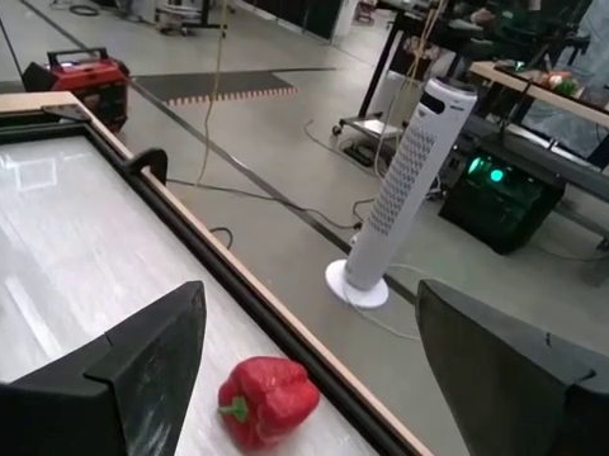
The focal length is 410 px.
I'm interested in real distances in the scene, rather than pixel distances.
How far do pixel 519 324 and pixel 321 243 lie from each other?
2189 mm

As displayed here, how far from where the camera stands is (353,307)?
76.02 inches

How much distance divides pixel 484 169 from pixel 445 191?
373 mm

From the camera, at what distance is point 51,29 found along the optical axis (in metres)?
3.942

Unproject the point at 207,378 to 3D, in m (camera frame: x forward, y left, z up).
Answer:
(0.393, 0.095, -0.146)

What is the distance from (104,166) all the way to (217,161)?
2.110m

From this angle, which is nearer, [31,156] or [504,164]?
[31,156]

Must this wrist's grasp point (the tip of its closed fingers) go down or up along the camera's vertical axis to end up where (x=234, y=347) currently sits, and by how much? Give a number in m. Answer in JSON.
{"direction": "down", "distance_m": 0.107}

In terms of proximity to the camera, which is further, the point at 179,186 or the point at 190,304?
the point at 179,186

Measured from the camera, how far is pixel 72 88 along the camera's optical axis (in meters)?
2.119

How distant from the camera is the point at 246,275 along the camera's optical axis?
1.639 feet

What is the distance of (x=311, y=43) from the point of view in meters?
6.010

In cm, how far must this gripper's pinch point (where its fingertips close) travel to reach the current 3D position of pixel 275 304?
37.7

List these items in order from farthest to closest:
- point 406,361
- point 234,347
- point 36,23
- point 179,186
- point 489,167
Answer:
1. point 36,23
2. point 489,167
3. point 179,186
4. point 406,361
5. point 234,347

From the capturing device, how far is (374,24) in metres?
7.192

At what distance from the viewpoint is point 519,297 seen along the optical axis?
2.367 m

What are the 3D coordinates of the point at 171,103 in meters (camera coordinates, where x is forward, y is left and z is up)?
(3.253, 1.068, 1.003)

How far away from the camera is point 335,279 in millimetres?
2030

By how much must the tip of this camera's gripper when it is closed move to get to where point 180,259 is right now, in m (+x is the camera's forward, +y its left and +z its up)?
(0.408, 0.161, -0.020)

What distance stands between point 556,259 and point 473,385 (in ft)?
10.567

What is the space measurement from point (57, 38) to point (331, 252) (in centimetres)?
353.7

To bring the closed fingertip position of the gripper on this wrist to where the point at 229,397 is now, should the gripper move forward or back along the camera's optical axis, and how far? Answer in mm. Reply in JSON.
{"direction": "forward", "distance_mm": 242}

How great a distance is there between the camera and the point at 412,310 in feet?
6.635

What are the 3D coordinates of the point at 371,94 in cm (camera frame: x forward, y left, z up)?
(363.7, -56.7, 115.7)

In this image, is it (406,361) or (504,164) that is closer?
(406,361)

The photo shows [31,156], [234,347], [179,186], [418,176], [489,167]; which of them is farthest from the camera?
[489,167]

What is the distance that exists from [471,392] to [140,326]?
0.066m
